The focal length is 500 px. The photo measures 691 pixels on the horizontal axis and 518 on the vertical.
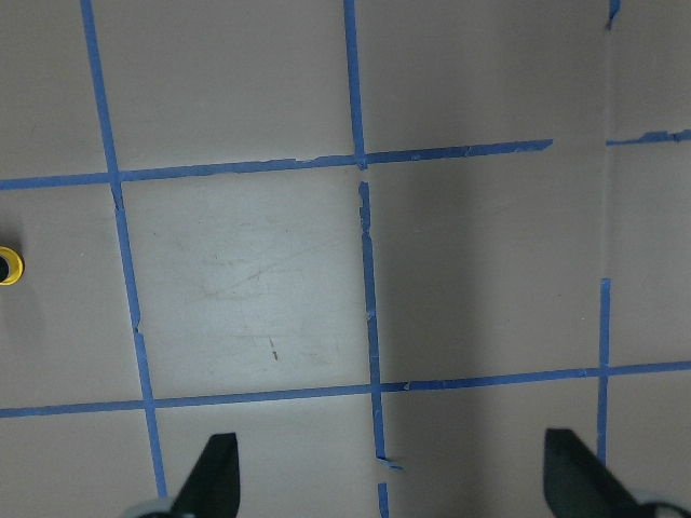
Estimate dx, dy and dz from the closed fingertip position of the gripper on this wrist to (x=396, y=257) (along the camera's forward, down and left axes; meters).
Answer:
(0.342, -0.061, -0.036)

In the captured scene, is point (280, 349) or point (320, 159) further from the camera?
point (280, 349)

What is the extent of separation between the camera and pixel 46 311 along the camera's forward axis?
0.510 m

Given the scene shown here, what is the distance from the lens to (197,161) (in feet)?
1.582

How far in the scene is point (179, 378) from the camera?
525 millimetres

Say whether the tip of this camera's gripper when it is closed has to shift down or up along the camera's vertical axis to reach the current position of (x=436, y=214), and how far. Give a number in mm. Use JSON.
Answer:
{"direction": "up", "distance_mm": 104}

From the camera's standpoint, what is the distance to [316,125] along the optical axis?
1.565ft

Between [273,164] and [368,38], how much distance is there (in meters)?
0.146

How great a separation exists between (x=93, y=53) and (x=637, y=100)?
0.513 meters

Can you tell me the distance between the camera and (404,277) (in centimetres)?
50.6

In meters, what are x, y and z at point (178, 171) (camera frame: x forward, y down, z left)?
(0.484, -0.087, 0.164)

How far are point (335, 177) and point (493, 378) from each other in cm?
26.7

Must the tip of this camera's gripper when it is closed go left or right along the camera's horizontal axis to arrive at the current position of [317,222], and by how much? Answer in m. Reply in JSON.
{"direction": "left", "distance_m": 0.043}

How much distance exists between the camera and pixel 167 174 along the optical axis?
0.485 metres

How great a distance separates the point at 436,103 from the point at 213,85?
21.1cm

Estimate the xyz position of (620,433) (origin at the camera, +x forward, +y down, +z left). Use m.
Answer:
(0.543, 0.187, -0.295)

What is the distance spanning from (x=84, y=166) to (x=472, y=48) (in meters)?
0.385

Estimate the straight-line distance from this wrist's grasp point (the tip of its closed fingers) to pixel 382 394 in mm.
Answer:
381

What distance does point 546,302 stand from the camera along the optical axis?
0.513 m

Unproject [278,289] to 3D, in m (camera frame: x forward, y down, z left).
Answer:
(0.508, 0.029, 0.071)

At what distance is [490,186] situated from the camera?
0.489 meters

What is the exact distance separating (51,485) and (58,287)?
0.743 ft

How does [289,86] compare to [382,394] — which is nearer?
[289,86]

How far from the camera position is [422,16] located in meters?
0.459
